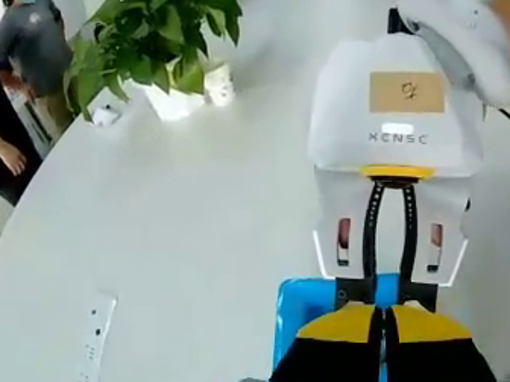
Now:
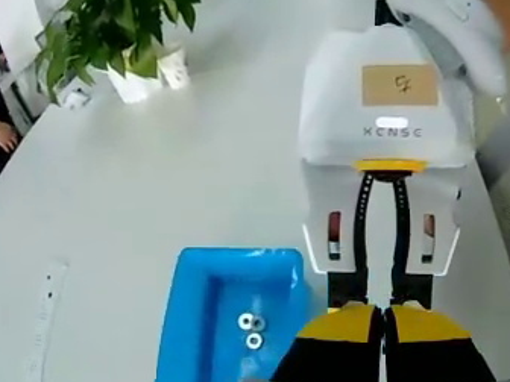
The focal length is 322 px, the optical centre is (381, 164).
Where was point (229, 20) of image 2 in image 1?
[265, 35]
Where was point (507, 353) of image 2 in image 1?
out of view
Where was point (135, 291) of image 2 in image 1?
[210, 325]
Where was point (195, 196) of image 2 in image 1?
[267, 219]
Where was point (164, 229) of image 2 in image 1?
[237, 256]
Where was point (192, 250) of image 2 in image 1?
[292, 279]
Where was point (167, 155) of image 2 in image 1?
[225, 175]
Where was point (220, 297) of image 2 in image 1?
hidden
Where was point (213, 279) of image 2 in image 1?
[308, 307]
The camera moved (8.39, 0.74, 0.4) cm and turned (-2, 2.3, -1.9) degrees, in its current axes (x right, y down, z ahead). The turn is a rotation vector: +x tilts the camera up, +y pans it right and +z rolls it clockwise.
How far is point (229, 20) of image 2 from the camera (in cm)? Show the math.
In image 1: (265, 35)
Lens distortion: too large to triangulate
Depth: about 81.4 cm
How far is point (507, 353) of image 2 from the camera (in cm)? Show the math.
In image 1: out of view, so can't triangulate
Depth: about 23.0 cm
